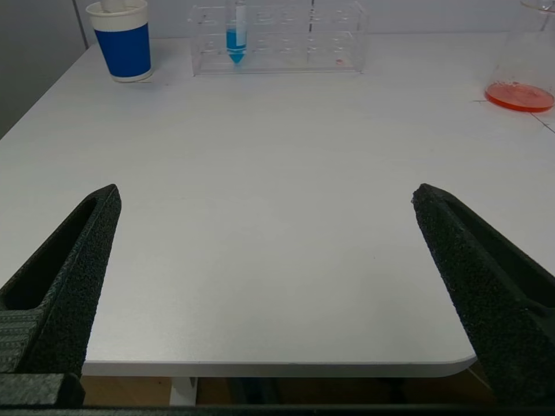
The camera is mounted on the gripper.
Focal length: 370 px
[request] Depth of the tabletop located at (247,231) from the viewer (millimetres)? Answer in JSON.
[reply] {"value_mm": 290}
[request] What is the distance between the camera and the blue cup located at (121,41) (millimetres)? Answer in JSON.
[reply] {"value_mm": 463}
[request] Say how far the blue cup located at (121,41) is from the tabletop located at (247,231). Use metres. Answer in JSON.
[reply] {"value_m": 0.342}
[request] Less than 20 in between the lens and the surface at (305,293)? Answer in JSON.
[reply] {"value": true}
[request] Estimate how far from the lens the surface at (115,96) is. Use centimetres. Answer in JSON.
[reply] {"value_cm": 47.1}
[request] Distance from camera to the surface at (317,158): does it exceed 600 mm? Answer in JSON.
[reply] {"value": false}
